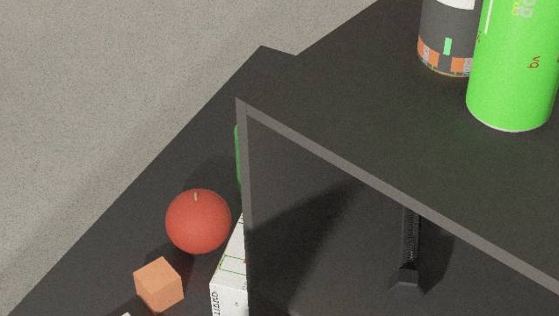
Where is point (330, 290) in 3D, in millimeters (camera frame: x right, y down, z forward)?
(40, 104, 638)

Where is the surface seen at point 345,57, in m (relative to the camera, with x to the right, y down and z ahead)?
(0.046, -0.069, 0.553)

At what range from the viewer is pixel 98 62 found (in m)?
2.377

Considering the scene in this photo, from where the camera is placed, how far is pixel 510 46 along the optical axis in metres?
0.450

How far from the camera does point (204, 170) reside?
1.019 m

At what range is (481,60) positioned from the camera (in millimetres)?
474

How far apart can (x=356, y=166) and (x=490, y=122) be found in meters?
0.089

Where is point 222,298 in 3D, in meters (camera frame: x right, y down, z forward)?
(-0.057, 0.140, 0.812)

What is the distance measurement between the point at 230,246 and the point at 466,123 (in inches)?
15.43

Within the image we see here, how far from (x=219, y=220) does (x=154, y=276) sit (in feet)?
0.303

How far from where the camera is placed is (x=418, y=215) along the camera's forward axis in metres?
0.673

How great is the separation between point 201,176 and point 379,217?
367mm

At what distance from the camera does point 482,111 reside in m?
0.490

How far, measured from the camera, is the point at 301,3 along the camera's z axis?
2.605 meters

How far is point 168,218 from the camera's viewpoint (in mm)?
892

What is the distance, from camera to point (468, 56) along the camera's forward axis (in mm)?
518

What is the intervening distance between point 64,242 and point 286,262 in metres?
1.313
